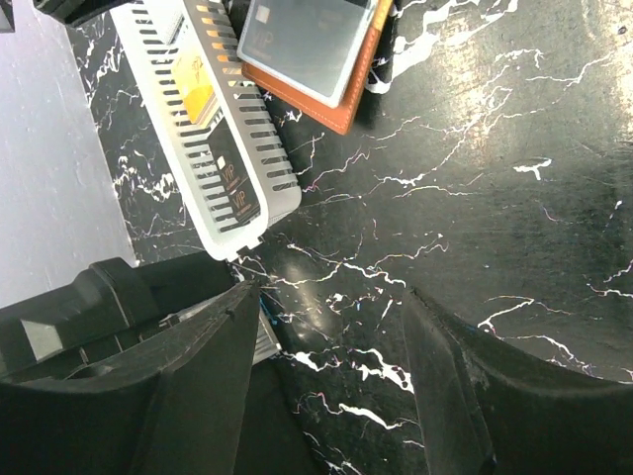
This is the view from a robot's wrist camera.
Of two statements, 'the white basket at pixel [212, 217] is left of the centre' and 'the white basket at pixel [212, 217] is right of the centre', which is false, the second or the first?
The second.
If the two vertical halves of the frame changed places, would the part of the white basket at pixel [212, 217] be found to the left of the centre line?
No.
